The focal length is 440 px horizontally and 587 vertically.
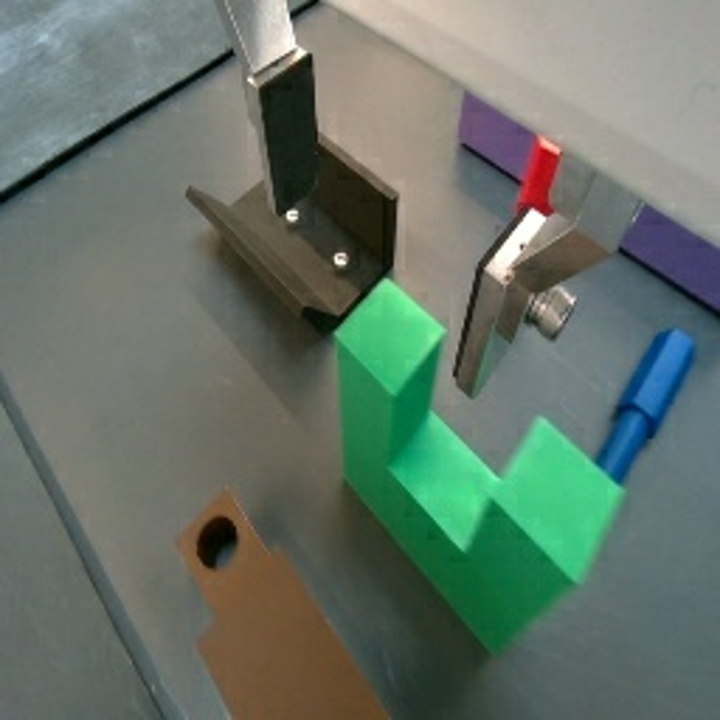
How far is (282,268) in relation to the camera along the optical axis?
29.1 centimetres

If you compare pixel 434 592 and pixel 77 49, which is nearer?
pixel 434 592

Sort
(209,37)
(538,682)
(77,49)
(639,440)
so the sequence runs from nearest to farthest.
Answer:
(538,682), (639,440), (77,49), (209,37)

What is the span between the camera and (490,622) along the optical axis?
18.8 cm

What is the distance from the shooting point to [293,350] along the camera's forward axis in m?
0.286

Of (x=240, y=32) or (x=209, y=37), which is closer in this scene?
(x=240, y=32)

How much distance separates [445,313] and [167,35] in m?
0.339

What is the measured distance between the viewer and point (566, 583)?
130 millimetres

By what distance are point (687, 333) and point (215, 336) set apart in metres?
0.312

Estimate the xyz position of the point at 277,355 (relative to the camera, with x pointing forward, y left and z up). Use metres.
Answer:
(0.285, 0.049, 0.002)

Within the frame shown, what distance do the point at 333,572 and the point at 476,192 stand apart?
246mm

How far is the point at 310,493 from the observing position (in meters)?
0.244

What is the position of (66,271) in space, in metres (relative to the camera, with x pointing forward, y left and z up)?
(0.322, 0.211, 0.049)

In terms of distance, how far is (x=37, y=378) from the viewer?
0.923ft

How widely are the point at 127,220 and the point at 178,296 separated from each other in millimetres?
82

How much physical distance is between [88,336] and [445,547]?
0.835ft

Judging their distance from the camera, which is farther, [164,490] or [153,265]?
[153,265]

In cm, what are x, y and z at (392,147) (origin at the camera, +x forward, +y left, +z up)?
(37.6, -3.5, 13.6)

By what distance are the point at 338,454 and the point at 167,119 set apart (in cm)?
30.2

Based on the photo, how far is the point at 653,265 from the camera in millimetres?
304

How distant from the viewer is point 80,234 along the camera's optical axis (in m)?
0.338

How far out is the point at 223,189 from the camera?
0.357 metres

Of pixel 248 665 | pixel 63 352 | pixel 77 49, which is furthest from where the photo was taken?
pixel 77 49
